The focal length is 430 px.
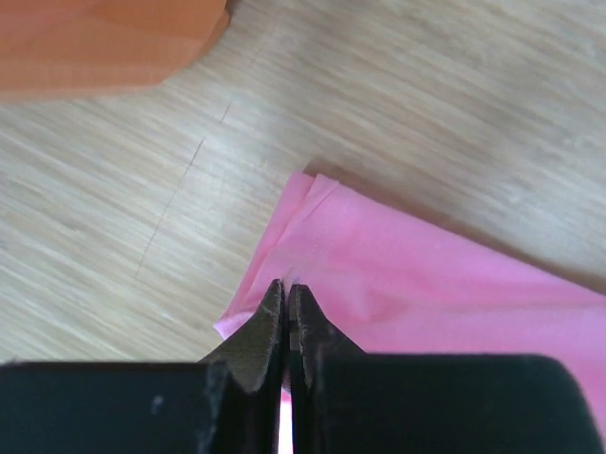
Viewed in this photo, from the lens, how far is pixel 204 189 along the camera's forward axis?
0.240m

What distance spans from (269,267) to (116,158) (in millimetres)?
113

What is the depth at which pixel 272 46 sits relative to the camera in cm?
21.0

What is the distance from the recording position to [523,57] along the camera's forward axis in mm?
188

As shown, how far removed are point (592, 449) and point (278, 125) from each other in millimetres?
204

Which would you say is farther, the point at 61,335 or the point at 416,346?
the point at 61,335

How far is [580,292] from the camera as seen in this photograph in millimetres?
201

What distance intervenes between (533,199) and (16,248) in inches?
12.31

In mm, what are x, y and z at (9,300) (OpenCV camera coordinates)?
(-209, 52, 300)

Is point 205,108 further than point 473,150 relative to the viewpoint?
Yes

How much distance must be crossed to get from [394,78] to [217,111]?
0.297ft

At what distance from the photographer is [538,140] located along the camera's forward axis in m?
0.196

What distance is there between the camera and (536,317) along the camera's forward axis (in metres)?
0.201

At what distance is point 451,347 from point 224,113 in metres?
0.165

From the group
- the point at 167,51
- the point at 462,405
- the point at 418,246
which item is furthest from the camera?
the point at 418,246

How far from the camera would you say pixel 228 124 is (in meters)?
0.226

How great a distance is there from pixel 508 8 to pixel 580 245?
0.114 meters

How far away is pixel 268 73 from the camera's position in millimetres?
214

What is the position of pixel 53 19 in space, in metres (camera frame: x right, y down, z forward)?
(-0.066, -0.055, 0.114)

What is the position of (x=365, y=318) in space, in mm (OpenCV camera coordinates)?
(31, 46, 212)

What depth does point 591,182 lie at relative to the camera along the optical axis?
196 mm

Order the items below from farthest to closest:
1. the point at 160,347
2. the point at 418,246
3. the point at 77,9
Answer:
the point at 160,347 → the point at 418,246 → the point at 77,9

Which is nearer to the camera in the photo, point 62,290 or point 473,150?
point 473,150
